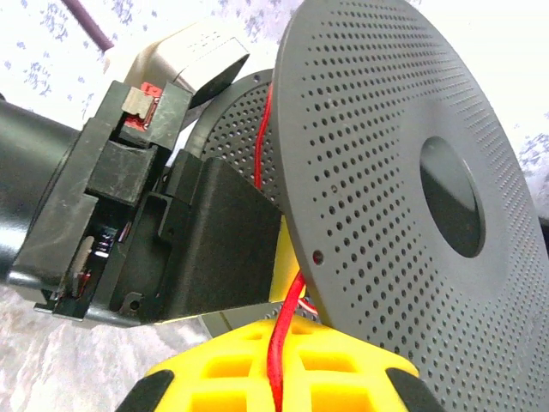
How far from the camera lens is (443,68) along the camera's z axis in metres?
0.180

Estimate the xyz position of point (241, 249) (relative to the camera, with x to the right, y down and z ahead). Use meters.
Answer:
(-0.012, 0.015, 0.117)

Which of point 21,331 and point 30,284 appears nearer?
point 30,284

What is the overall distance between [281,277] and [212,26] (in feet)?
0.379

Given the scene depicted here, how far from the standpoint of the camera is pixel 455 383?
0.347 ft

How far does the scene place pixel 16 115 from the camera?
0.317ft

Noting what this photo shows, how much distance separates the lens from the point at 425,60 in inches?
6.60

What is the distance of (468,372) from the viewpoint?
0.367ft

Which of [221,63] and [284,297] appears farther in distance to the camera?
[221,63]

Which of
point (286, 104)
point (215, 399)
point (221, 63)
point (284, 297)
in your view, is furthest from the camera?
point (221, 63)

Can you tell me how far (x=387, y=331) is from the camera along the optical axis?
0.093m

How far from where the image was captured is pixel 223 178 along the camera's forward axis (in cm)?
12.1

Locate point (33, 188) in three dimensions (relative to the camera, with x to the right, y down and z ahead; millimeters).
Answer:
(-65, -5, 90)

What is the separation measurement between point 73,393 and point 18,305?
0.586 feet

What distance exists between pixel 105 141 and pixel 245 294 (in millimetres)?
64

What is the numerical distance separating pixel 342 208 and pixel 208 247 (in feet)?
0.148

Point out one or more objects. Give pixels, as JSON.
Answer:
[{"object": "thin red wire", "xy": [279, 343]}]

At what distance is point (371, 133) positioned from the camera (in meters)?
0.117
